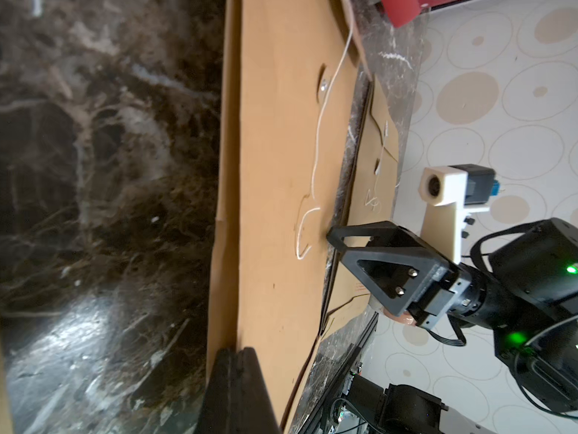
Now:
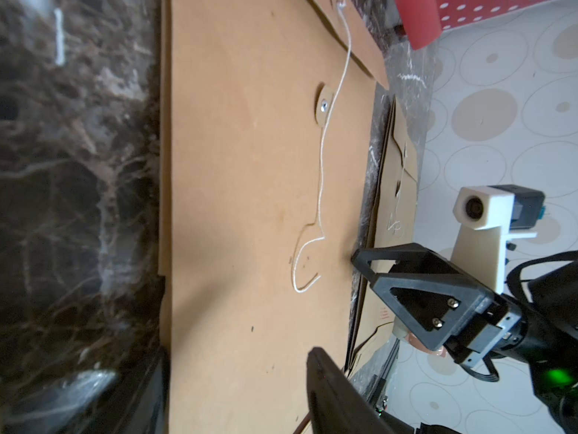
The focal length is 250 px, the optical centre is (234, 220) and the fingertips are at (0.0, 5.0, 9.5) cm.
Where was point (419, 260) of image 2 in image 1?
[389, 235]
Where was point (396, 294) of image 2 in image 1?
[365, 266]
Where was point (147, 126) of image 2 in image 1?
[118, 78]
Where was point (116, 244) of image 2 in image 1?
[92, 180]
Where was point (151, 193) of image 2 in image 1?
[122, 139]
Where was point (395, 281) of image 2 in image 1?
[360, 254]
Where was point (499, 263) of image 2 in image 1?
[456, 236]
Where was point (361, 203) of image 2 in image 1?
[338, 177]
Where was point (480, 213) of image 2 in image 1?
[438, 190]
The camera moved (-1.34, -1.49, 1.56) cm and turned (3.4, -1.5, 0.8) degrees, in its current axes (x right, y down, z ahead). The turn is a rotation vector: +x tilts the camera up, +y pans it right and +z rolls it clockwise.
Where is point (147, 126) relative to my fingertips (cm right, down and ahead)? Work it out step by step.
In image 1: (118, 78)
Lens distortion: small, but non-square pixels can throw off triangulation
Depth ≈ 8.4 cm
Right of the camera ≈ -2.9 cm
Down from the camera ≈ -2.9 cm
Offset = (right, down, depth) - fingertips = (-2.9, -2.9, 8.4) - (0.0, 5.0, 9.5) = (-2.9, -7.9, -1.1) cm
Between the fingers? no
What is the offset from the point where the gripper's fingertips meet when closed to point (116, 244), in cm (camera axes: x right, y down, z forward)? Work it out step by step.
In image 1: (92, 180)
Lens distortion: small, but non-square pixels can throw off triangulation
Depth ≈ 8.1 cm
Right of the camera = (x - centre x) × depth / focal length = (116 - 234) × 8.1 / 250 = -3.8 cm
Down from the camera = (y - centre y) × depth / focal length = (244 - 220) × 8.1 / 250 = 0.8 cm
Offset = (right, down, depth) - fingertips = (-3.8, 0.8, 8.1) - (0.0, 5.0, 9.5) = (-3.8, -4.2, -1.4) cm
Between the fingers? no
